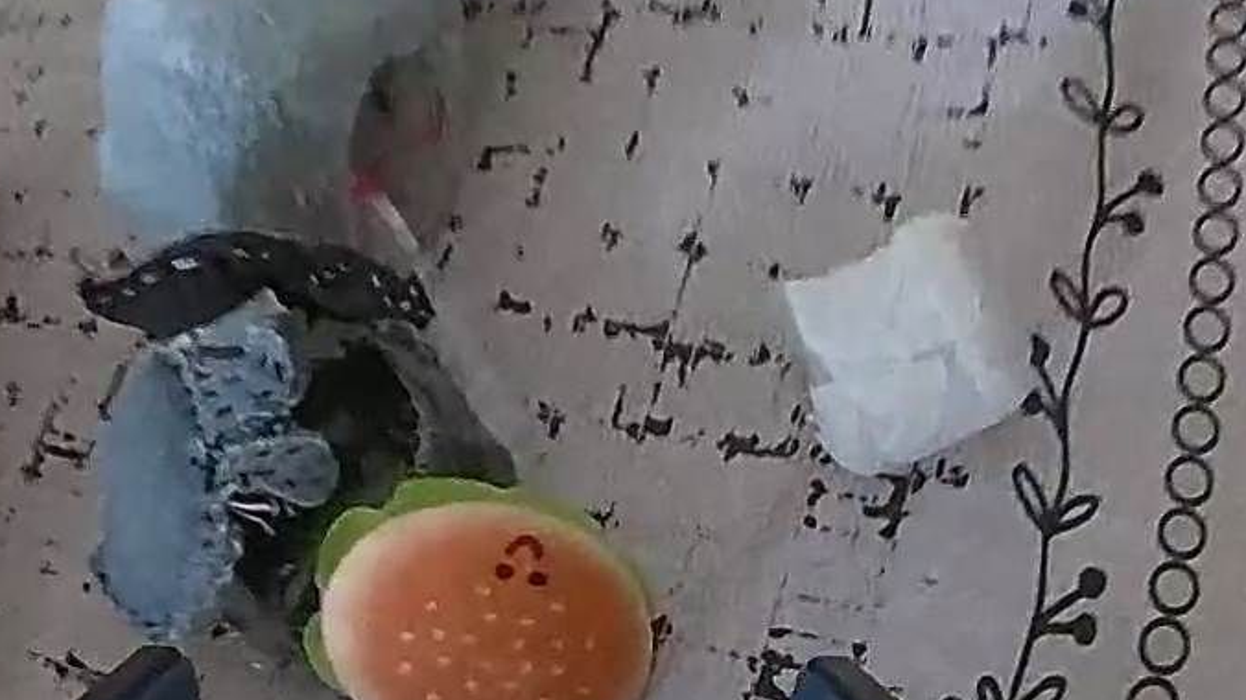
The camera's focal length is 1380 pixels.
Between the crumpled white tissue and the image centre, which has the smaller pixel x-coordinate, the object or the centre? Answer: the centre
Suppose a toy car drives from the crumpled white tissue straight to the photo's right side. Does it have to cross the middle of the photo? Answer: no
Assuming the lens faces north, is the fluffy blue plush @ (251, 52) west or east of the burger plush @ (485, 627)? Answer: west
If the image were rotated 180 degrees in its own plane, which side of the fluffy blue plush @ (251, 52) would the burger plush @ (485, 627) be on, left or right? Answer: left
